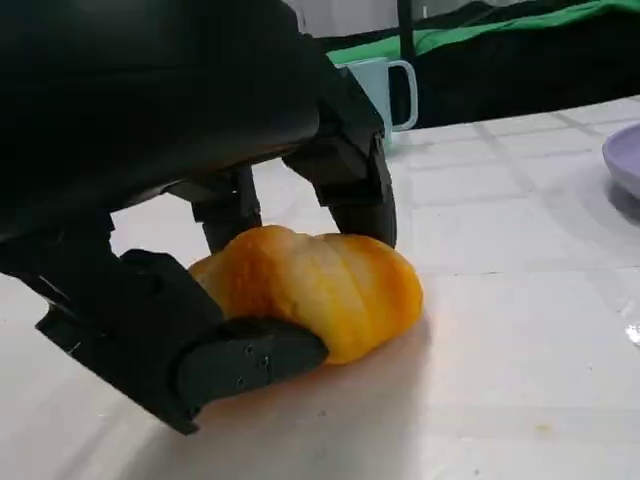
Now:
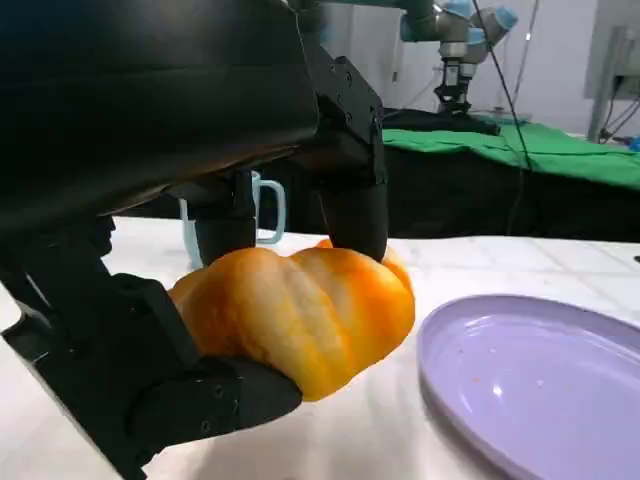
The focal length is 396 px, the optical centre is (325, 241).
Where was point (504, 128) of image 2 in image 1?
out of view
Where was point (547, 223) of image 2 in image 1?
out of view
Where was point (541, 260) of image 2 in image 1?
out of view
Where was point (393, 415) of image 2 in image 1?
[599, 233]
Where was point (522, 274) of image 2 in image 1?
out of view
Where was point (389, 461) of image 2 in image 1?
[609, 263]
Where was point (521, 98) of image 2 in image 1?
out of view
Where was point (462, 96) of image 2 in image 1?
out of view
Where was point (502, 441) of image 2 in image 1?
out of view
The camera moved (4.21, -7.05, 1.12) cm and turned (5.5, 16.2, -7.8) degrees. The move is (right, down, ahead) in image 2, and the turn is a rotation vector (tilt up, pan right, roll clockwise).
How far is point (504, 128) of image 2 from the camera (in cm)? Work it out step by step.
Same point in image 1: out of view, so can't triangulate
Depth by eye ~ 113.7 cm
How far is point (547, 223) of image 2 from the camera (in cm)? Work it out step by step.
Same point in image 1: out of view, so can't triangulate
Depth by eye ~ 80.4 cm
